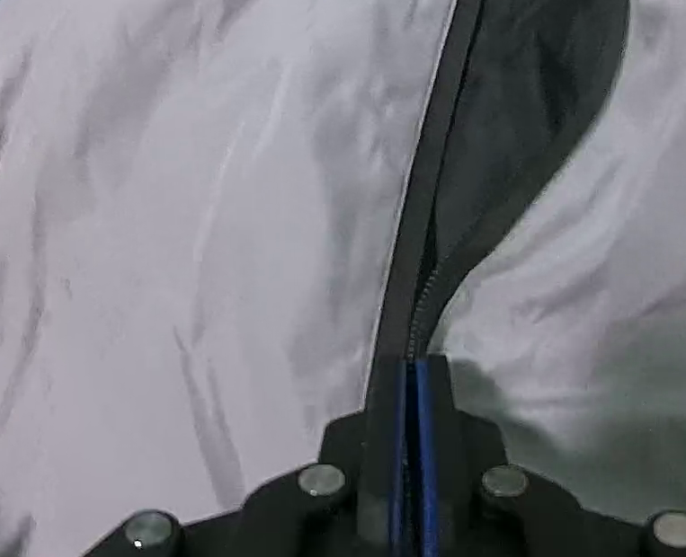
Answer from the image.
Pick the nearer of point (681, 73) and point (611, 547). point (611, 547)
I want to know how far point (461, 482) is from the camera. ~82 millimetres
Along the viewing direction, how far away is point (629, 181)? ~116 millimetres
camera to point (200, 427) distance pls ~147 millimetres
What distance separates point (52, 509) from the camera? ~166 millimetres
Point (461, 482) is how far from point (611, 547)? ~26 millimetres
